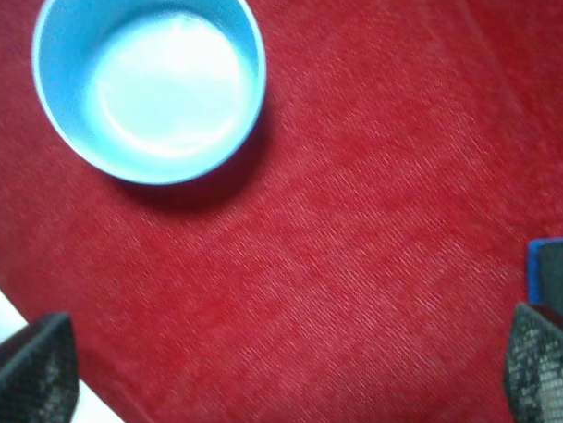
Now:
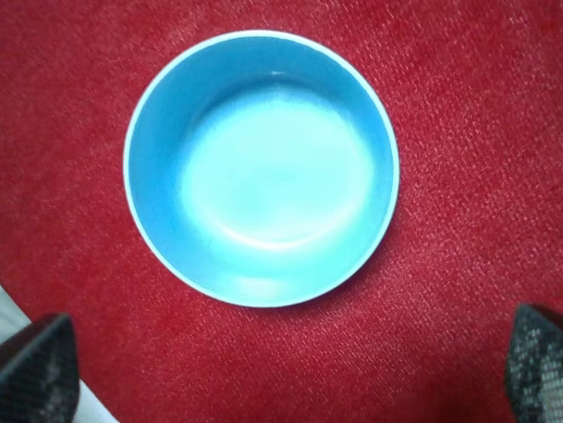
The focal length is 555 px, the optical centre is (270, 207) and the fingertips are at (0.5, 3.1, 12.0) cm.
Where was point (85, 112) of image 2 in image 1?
[3, 32]
